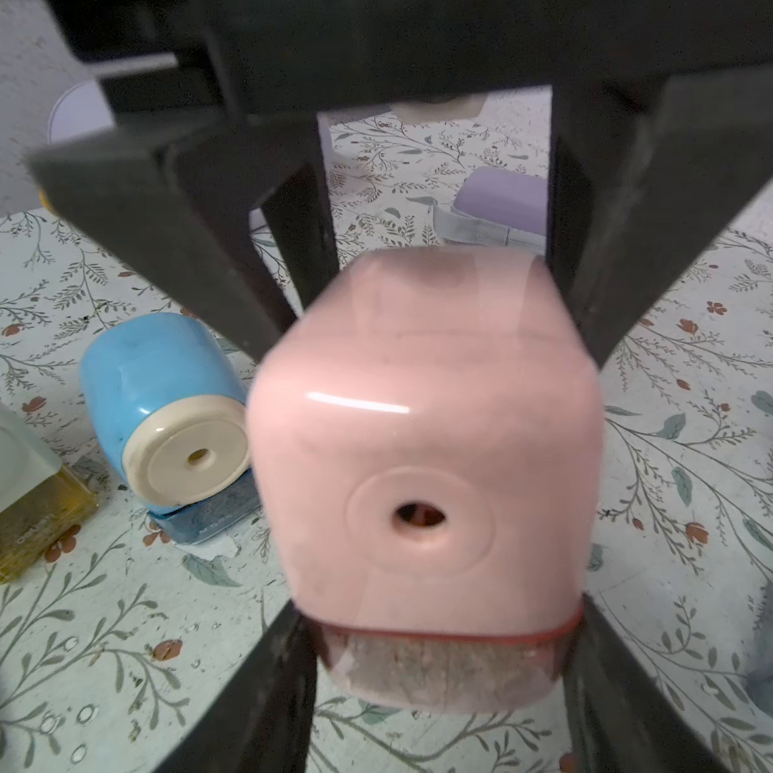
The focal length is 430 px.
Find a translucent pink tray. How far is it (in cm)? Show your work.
Position in the image: (438, 670)
Opposite edges: (327, 669), (562, 664)
Span in pixels = sqrt((562 - 327)^2 + (669 - 664)^2) = 235 px
Real span: about 4.6 cm
Distance = focal length * real span / span in pixels = 430 * 4.6 / 235 = 8.4 cm
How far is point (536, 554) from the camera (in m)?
0.064
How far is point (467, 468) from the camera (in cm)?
5.7
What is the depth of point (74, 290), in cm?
33.1
